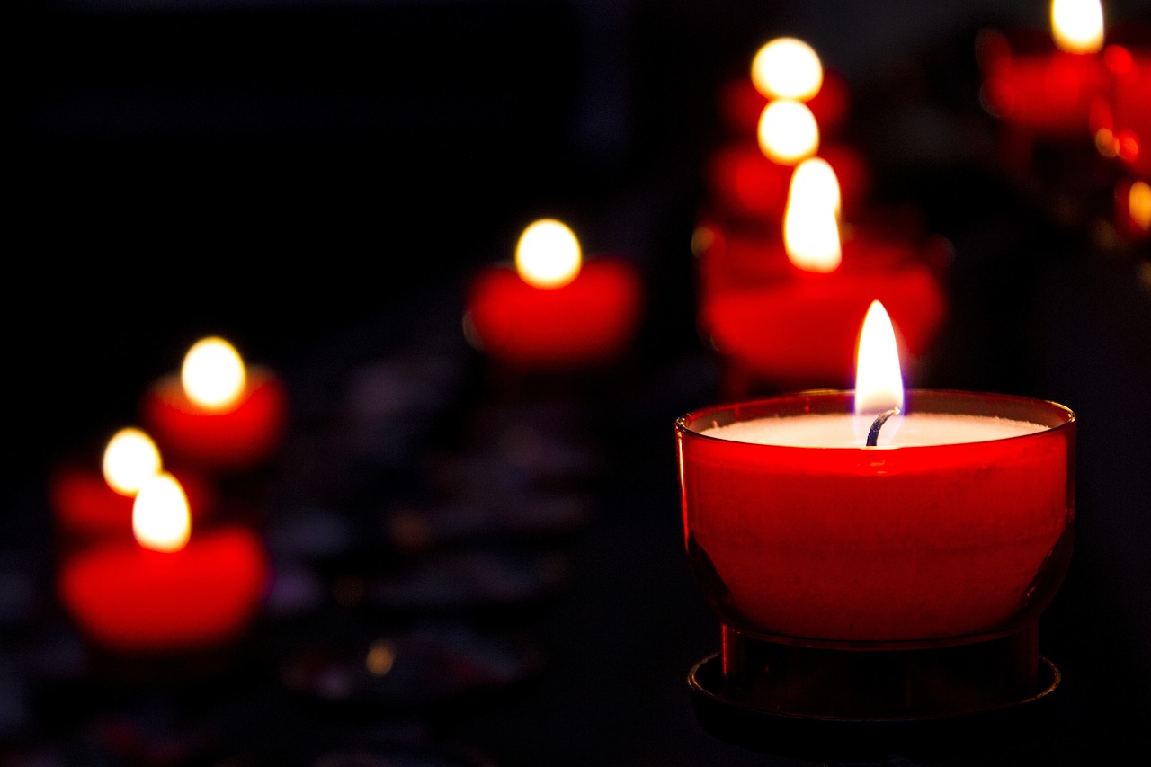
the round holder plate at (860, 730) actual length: 5.4 cm
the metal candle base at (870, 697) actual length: 5.7 cm
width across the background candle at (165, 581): 5.6 cm
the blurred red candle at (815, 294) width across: 5.5 cm
